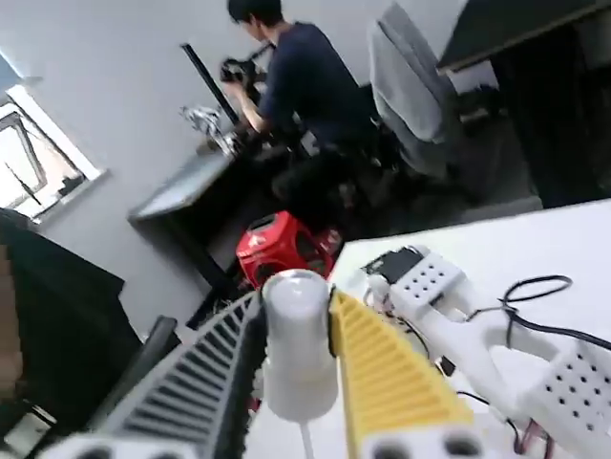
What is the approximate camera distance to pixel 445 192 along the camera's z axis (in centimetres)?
228.8

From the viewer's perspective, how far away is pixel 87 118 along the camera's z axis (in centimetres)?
241.3

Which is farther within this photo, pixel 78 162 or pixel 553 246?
pixel 78 162

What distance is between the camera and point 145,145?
2.660 meters

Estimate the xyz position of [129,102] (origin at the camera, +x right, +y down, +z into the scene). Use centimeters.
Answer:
(-108.4, -77.8, 263.5)

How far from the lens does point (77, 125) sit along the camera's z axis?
2.362m

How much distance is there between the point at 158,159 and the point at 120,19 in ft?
2.939

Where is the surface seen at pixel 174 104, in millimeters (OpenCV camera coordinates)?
(-891, -842, 2893)

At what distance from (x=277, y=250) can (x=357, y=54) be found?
1.604 metres

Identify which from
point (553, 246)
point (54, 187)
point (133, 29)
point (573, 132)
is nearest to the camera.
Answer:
point (553, 246)

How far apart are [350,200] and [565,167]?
101.5 cm

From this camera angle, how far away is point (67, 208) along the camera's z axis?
7.372 feet

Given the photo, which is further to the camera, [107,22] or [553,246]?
[107,22]

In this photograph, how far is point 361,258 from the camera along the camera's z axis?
874 mm

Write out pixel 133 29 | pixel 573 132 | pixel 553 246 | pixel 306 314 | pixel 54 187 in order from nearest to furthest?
pixel 306 314 → pixel 553 246 → pixel 573 132 → pixel 54 187 → pixel 133 29

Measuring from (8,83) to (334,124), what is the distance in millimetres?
1646

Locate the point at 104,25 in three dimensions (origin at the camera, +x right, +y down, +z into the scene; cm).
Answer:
(-122.1, -123.4, 260.3)

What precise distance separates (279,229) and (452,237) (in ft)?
4.504

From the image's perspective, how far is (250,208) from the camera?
2.759 metres

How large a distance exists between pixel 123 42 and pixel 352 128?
1645mm

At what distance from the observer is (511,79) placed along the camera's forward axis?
1.407 m

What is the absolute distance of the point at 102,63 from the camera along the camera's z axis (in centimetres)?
254.6

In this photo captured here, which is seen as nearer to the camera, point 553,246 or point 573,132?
point 553,246
